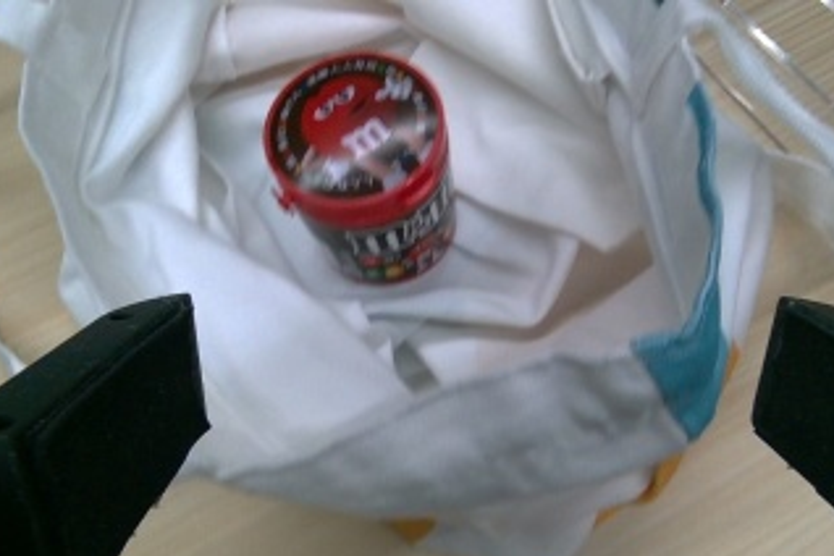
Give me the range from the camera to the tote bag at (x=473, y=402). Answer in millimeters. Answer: approximately 140 mm
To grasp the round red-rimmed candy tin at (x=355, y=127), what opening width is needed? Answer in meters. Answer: approximately 0.058 m
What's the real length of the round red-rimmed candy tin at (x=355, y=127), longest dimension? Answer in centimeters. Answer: approximately 8.4 cm
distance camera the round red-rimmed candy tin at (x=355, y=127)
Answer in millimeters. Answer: approximately 192 mm
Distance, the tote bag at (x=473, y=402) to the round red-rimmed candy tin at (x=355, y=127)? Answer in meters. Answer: approximately 0.106 m
